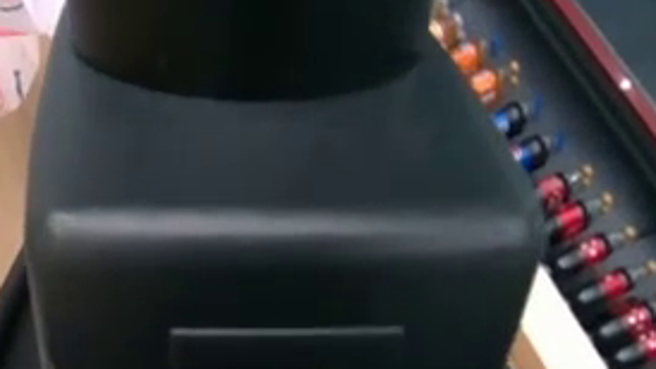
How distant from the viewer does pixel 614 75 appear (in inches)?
80.70

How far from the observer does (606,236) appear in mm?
1959

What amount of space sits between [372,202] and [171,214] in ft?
0.04

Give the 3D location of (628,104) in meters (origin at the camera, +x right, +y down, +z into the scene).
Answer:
(0.675, -0.177, 2.030)

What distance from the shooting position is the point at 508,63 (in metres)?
2.19

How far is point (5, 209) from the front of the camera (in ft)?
1.01

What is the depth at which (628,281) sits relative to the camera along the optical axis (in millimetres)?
1900

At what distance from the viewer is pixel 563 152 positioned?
2064 millimetres

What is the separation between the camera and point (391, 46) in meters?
0.07

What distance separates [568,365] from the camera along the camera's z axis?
0.32 m

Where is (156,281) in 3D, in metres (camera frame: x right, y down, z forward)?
(-0.012, 0.007, 0.051)

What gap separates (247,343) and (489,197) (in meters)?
0.02

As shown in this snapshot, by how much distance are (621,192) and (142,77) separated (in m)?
2.07

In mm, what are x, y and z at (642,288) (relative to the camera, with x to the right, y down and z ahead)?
(679, 240, 1906)

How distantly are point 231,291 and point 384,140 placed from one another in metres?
0.02

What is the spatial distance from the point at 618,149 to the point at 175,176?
2.13m

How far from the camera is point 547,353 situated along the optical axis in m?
0.32
